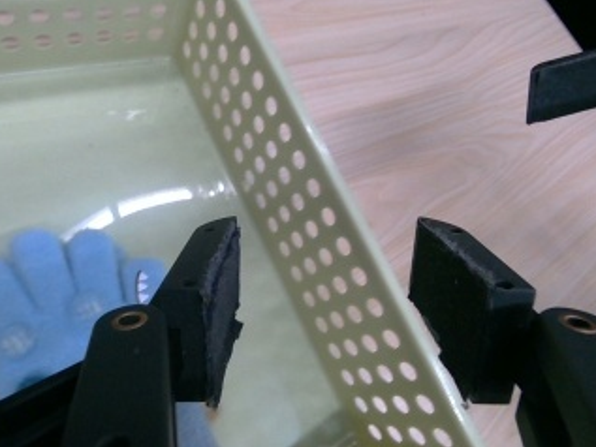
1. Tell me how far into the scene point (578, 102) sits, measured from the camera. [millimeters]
Roughly 179 mm.
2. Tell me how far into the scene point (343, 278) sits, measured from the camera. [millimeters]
Roughly 192 mm.
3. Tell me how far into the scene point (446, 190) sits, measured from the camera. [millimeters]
Roughly 329 mm.
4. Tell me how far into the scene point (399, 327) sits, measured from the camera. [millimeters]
Roughly 172 mm.
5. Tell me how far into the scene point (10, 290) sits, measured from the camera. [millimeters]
Roughly 172 mm.
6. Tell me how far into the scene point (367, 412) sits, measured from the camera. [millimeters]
Roughly 208 mm.
